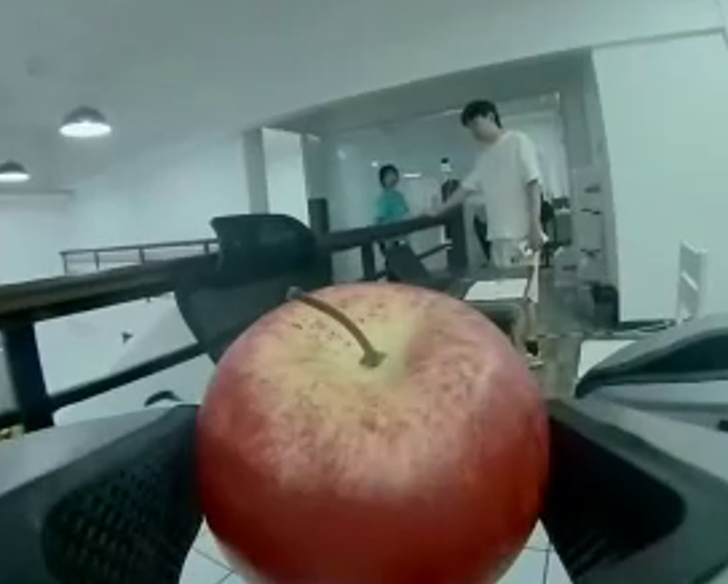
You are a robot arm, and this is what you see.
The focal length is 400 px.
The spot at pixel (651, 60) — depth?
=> Looking through the camera, the spot at pixel (651, 60) is about 2.17m away.
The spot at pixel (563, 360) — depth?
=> Looking through the camera, the spot at pixel (563, 360) is about 2.60m away.
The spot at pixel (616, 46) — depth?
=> Looking through the camera, the spot at pixel (616, 46) is about 2.25m away.
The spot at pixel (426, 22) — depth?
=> Looking through the camera, the spot at pixel (426, 22) is about 2.73m away.
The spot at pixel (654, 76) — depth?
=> Looking through the camera, the spot at pixel (654, 76) is about 2.20m away.
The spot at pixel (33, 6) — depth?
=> Looking through the camera, the spot at pixel (33, 6) is about 2.57m away.
